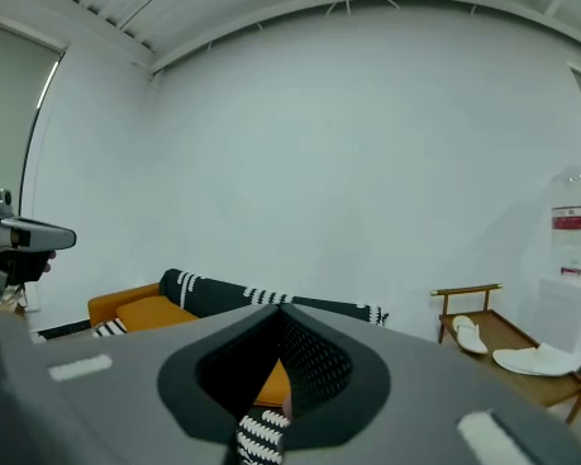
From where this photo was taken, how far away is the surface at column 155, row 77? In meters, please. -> Around 1.4 metres.
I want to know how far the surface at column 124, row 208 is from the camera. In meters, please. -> Around 1.5 metres.
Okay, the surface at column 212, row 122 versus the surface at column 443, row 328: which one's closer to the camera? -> The surface at column 443, row 328.
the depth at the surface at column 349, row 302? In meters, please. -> Around 1.0 metres.
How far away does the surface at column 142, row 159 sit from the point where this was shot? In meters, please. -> Around 1.5 metres.
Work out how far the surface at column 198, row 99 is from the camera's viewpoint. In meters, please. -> Around 1.3 metres.
